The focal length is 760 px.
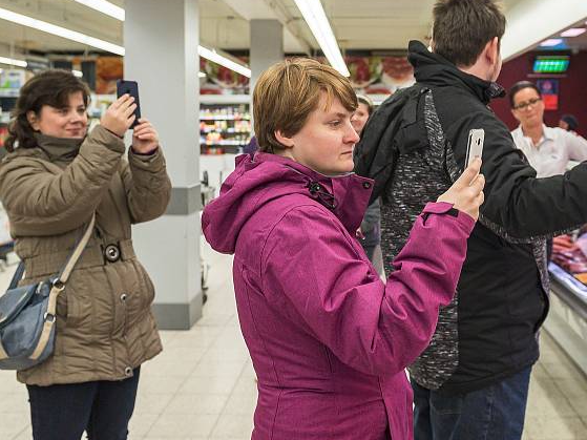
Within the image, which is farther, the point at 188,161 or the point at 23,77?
the point at 23,77

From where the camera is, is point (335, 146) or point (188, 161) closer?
point (335, 146)

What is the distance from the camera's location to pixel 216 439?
400cm

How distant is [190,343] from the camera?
5968 mm

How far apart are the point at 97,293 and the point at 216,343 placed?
3546mm

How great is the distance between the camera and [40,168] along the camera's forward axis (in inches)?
100

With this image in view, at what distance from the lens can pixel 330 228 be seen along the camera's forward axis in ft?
4.54

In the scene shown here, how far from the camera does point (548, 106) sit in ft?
52.5

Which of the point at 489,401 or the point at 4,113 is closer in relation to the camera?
the point at 489,401

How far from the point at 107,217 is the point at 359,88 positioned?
17.8 meters

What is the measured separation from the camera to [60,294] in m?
2.45

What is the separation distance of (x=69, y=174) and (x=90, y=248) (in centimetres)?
27

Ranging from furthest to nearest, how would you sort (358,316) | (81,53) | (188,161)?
(81,53)
(188,161)
(358,316)

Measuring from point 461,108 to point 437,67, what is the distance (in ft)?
0.53

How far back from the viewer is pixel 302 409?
144 centimetres

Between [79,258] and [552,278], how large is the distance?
3810mm

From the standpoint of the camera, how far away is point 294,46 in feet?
63.2

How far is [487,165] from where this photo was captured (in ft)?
5.79

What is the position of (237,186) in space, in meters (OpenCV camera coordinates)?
(-0.11, -0.06, 1.46)

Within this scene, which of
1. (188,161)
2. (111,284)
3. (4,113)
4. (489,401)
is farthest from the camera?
(4,113)

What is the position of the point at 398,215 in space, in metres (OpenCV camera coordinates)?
(0.29, -0.01, 2.08)

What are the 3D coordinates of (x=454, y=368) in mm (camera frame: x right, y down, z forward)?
(420, 388, 1963)

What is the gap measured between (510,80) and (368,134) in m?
14.6
